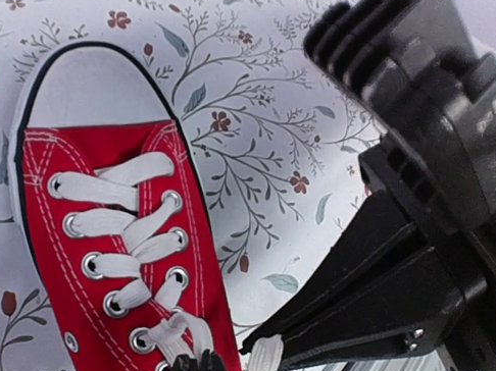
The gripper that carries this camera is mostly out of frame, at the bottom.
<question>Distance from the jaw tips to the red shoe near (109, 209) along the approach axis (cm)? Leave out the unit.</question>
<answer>4.9</answer>
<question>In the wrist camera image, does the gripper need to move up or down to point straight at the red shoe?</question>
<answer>up</answer>
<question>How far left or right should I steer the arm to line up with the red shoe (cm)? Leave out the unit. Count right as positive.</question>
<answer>-3.3</answer>
